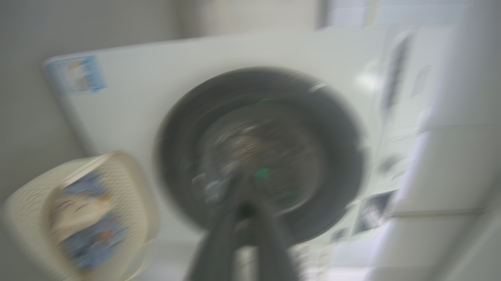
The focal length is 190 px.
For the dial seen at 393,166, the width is 5.4 cm.
